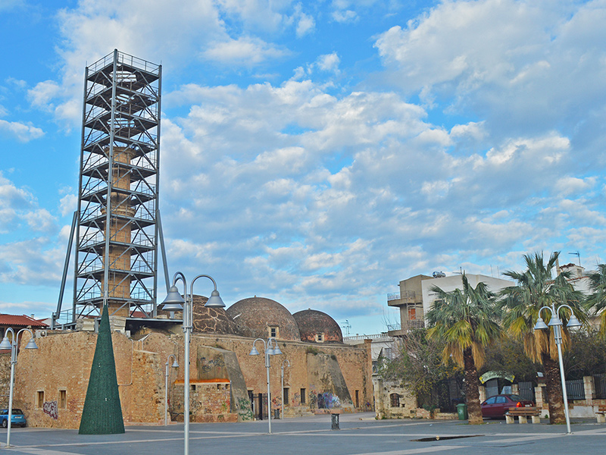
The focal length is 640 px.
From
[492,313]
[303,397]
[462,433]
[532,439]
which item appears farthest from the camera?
[303,397]

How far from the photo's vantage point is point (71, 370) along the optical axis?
3275 centimetres

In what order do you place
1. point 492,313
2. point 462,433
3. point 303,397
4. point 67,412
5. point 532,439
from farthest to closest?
1. point 303,397
2. point 67,412
3. point 492,313
4. point 462,433
5. point 532,439

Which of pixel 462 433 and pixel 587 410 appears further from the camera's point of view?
pixel 587 410

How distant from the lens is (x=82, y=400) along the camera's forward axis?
31.8 m

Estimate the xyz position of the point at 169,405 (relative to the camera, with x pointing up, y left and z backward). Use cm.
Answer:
(-969, 730, -3475)

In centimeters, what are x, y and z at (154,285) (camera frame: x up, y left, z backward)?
(-454, 1161, -4987)

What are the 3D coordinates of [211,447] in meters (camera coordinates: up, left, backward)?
(-6.05, 2.52, -17.62)

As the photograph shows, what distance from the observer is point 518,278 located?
24.7 metres

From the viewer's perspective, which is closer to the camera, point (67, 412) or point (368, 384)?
point (67, 412)

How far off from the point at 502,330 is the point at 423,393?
7115 millimetres

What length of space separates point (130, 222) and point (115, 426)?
2630cm

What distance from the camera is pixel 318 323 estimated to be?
5393 centimetres

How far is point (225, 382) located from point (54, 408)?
356 inches

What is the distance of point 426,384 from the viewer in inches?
1289

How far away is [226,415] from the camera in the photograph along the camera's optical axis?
35.0 meters

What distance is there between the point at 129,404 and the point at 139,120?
85.0 feet

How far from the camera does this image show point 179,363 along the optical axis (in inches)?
1464

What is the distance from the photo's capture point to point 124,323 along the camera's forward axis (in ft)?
127

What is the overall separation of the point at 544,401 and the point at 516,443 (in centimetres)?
1555

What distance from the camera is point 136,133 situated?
51956 millimetres

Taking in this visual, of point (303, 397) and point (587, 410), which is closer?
point (587, 410)

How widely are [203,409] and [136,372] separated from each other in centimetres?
421
